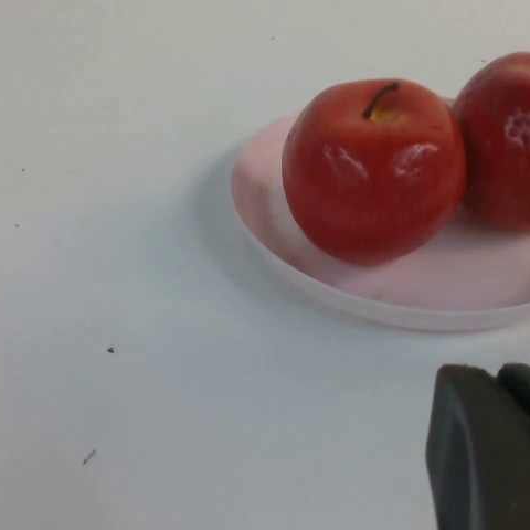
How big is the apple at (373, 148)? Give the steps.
True size ≈ 8.0 cm
Endpoints: (373, 80), (373, 264)
Apparent size = 264 − 80 = 184 px
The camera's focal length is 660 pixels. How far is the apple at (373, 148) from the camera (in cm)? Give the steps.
Depth = focal length × true size / apparent size = 660 × 8.0 / 184 = 28.7 cm
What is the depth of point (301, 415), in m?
0.256
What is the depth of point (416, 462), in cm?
23.9
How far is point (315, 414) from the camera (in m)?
0.256
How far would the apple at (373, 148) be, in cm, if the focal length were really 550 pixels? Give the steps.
Depth = focal length × true size / apparent size = 550 × 8.0 / 184 = 23.9 cm
